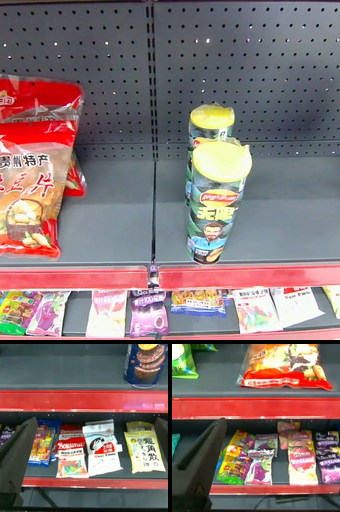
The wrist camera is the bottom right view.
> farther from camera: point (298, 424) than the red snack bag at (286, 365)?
Yes
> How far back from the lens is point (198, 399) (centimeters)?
29.9 centimeters
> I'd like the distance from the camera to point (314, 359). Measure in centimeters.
27.6 centimeters
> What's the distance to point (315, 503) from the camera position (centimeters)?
87.1 centimeters
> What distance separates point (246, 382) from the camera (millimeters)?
308 millimeters
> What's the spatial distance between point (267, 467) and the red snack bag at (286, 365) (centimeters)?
42.1 centimeters
